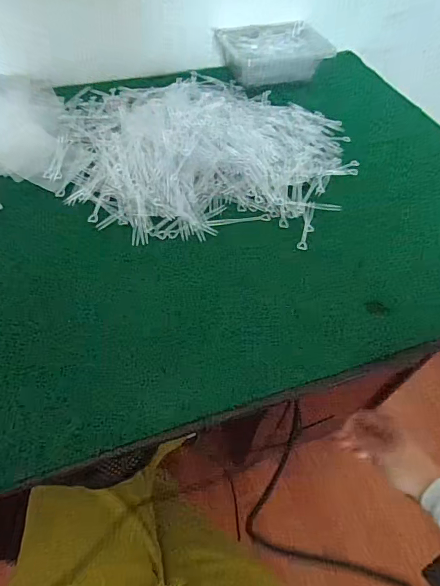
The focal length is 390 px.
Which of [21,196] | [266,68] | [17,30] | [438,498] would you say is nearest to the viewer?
[438,498]

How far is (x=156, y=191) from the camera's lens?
1.568ft

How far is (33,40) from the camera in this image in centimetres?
71.3

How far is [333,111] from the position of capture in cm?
67.2

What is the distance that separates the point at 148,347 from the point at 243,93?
45.0cm

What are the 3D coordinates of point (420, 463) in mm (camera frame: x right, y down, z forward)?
(211, 180, 409)

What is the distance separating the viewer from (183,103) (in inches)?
21.80

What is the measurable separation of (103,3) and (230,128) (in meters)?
0.460

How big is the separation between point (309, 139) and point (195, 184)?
0.657 feet

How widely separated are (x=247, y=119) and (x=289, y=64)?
0.161 m

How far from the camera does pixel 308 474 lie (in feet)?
1.541

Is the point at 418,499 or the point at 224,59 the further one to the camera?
the point at 224,59

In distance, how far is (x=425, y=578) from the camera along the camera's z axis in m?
0.373

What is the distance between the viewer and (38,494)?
477 millimetres

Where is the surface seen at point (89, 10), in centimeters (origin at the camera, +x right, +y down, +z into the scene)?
(-25.0, -54.2, 74.3)

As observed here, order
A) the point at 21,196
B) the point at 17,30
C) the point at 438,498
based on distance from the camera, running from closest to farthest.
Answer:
the point at 438,498 < the point at 21,196 < the point at 17,30

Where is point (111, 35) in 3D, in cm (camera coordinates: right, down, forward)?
(-21.8, -52.0, 78.4)

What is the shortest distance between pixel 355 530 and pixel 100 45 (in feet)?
3.028

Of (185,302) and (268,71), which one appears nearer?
(185,302)

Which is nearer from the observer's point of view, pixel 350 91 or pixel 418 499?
pixel 418 499

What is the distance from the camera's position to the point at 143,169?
490 mm

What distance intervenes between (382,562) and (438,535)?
0.066 meters

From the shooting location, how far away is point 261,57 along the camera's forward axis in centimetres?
61.5
